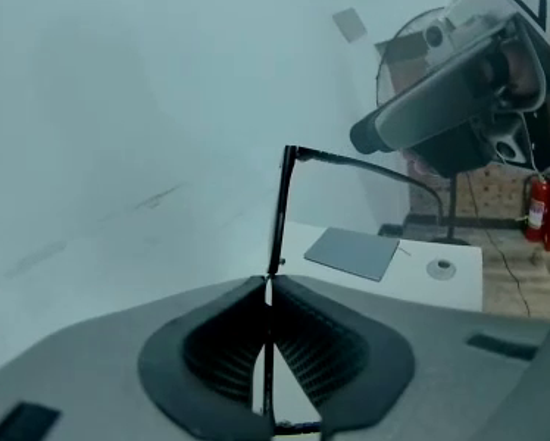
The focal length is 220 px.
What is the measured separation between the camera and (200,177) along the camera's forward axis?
55.0cm

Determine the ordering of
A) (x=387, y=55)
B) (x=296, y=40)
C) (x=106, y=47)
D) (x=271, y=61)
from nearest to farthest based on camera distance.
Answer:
(x=106, y=47)
(x=271, y=61)
(x=296, y=40)
(x=387, y=55)

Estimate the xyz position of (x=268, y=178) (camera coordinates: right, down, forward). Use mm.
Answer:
(-22, -139, 731)

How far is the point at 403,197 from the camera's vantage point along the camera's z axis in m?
1.617

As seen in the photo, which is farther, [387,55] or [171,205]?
[387,55]

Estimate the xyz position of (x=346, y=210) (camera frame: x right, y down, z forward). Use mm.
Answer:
(377, -43, 1159)

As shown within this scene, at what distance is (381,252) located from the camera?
0.542 meters

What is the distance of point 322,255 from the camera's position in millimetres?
597

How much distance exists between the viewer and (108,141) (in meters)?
0.371

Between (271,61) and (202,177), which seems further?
(271,61)

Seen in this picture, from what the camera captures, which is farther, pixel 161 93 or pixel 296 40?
pixel 296 40

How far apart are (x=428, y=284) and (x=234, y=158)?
58.0cm

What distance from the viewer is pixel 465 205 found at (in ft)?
4.387

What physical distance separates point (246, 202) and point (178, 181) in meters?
0.226

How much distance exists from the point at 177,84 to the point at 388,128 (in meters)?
0.534

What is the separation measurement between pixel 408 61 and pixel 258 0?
112.3 cm

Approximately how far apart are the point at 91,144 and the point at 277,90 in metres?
0.620

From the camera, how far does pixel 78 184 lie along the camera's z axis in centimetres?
34.7

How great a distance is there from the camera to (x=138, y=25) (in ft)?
1.104

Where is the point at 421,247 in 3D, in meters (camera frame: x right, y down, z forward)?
(0.363, 0.081, 0.514)

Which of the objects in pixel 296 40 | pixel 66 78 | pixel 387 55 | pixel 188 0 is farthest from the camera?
pixel 387 55

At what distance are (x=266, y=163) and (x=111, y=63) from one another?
530mm

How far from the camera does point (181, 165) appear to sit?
1.660ft
